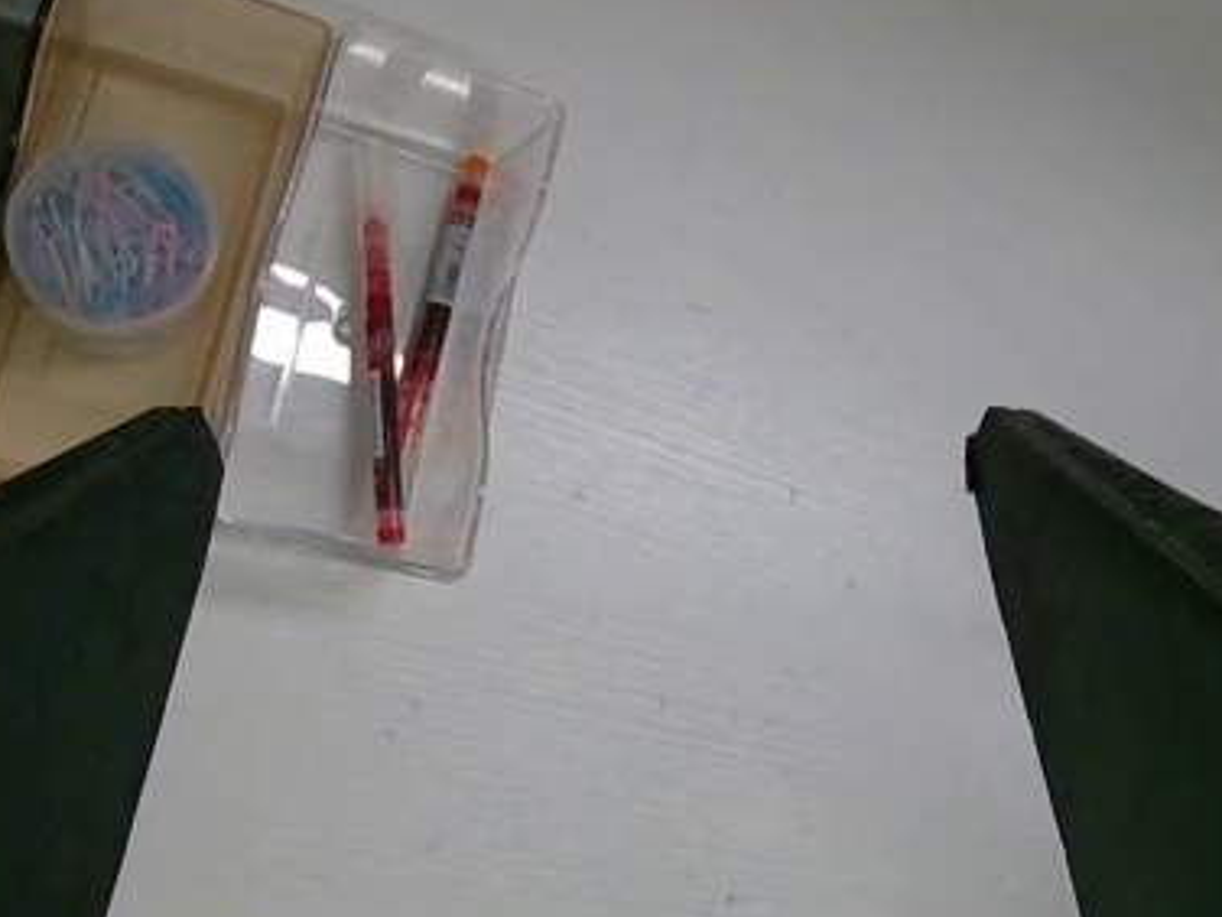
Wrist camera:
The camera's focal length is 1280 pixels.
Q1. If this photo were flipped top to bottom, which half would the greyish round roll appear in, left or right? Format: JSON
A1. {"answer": "left"}

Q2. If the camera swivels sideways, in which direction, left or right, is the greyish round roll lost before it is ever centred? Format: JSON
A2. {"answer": "right"}

